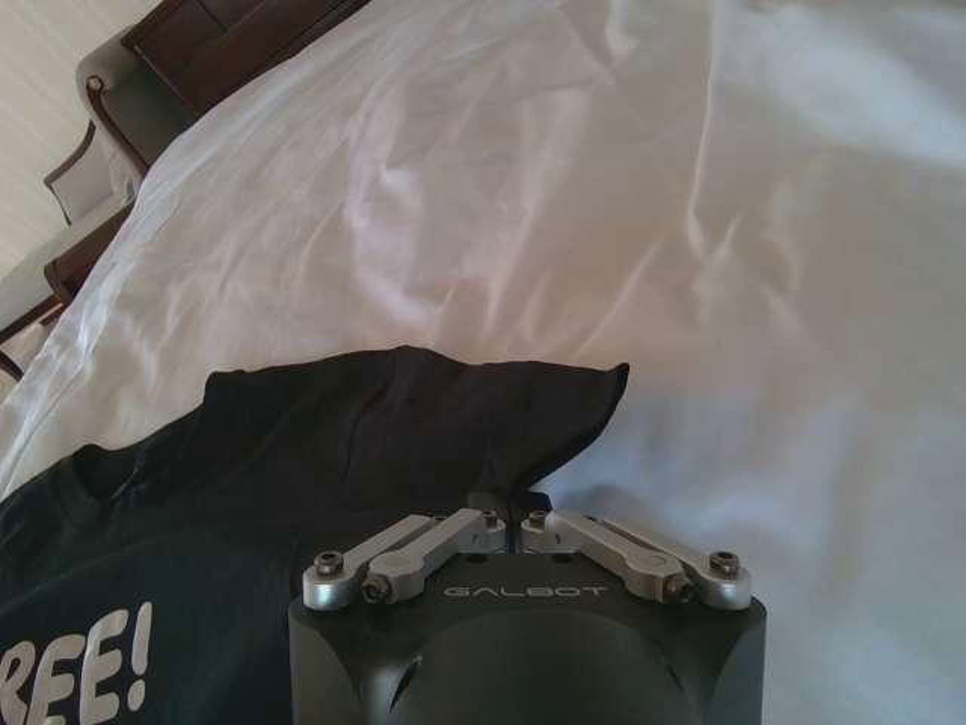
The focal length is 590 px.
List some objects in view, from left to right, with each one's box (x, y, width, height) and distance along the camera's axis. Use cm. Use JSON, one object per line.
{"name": "dark wooden cabinet", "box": [44, 205, 89, 102], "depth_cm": 161.3}
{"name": "wooden armchair", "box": [75, 29, 120, 152], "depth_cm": 264.6}
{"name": "dark wooden cabinet", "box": [124, 0, 244, 115], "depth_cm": 257.9}

